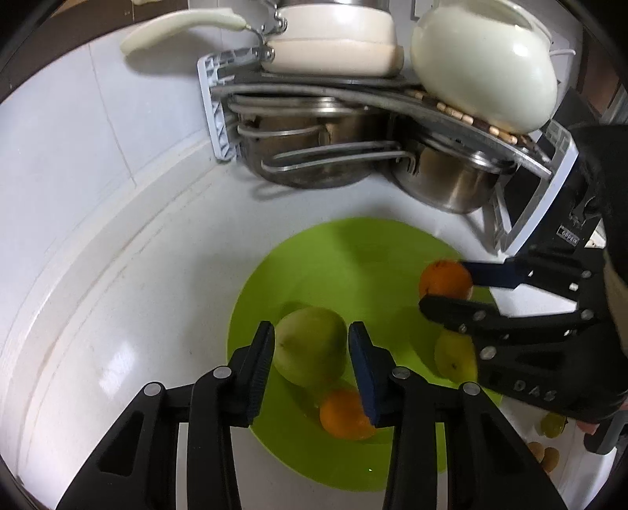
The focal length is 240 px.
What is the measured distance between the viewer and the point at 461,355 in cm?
12.2

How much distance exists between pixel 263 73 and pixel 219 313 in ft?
0.85

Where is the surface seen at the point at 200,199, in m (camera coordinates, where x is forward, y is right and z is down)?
(0.277, -0.141, -0.085)

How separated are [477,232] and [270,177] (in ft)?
0.88

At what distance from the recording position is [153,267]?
0.702ft

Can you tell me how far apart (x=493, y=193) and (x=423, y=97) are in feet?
0.65

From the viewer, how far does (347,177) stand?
0.27 m

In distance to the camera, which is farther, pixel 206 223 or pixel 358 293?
pixel 206 223

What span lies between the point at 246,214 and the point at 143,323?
159 millimetres

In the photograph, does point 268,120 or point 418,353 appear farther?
point 268,120

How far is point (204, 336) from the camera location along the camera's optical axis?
17.5cm

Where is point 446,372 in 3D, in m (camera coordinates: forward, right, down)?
(0.134, 0.091, 0.071)

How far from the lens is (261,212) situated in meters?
0.26

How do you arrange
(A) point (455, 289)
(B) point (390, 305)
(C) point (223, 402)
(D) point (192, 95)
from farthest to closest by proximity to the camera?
(D) point (192, 95) > (B) point (390, 305) > (A) point (455, 289) > (C) point (223, 402)

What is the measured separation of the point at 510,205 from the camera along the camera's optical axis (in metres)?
0.25

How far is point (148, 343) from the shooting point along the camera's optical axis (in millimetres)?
167

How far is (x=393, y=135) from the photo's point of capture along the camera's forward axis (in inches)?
9.75

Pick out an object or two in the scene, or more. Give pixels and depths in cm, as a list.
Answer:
- rack (220, 110): 24.5 cm
- lime-green plate (353, 251): 21.2 cm
- yellow-green fruit (455, 357): 12.5 cm
- orange (446, 281): 13.6 cm
- green apple (310, 347): 10.2 cm
